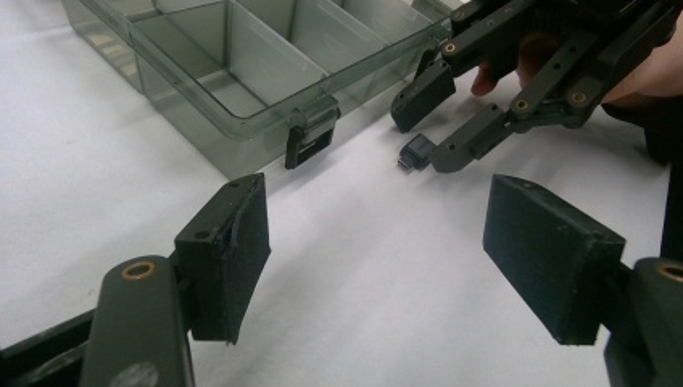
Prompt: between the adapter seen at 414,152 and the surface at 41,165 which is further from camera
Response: The adapter seen at 414,152.

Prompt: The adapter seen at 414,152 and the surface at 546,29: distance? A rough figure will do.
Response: I'd say 9 cm.

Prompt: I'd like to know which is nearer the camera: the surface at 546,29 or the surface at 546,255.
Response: The surface at 546,255 is closer.

